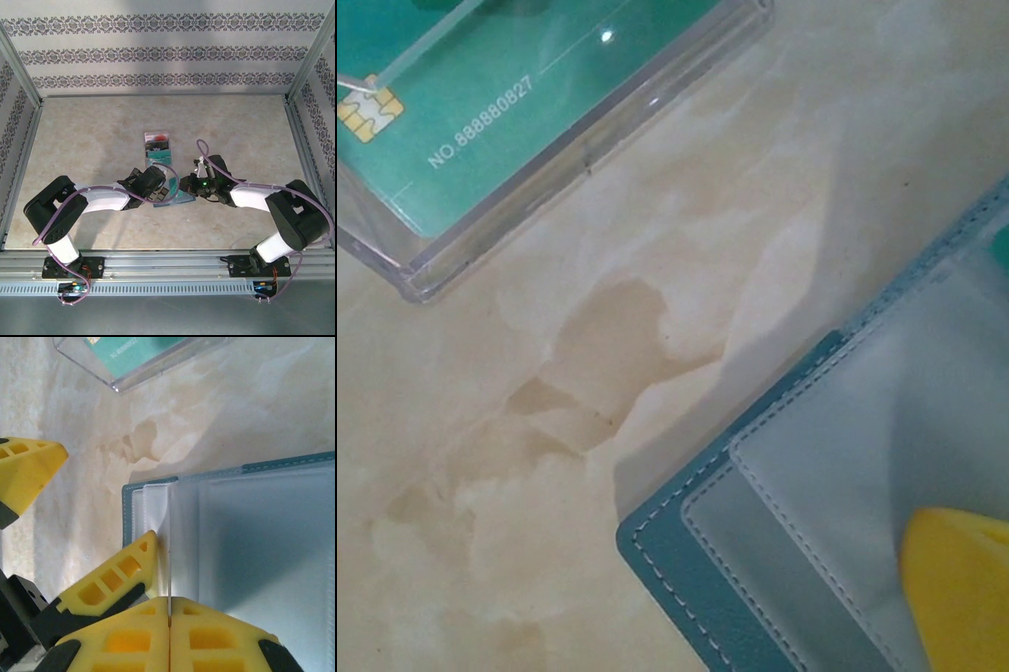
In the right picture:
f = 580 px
Input: In 3D, how far are the fingertips from the teal card at (488, 56)?
Output: 90 mm
